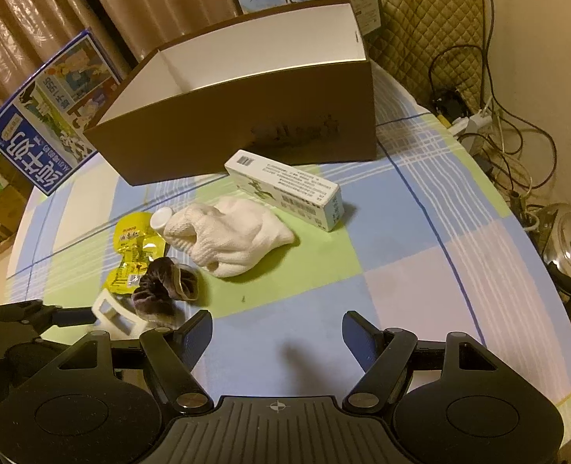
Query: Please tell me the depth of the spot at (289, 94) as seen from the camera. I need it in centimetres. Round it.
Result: 24 centimetres
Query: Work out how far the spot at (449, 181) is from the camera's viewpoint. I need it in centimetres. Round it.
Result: 26 centimetres
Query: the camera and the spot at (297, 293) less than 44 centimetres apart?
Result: yes
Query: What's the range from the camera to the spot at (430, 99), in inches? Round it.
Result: 28 inches
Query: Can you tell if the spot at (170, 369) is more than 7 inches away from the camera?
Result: no
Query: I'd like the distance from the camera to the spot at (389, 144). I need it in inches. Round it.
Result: 12 inches
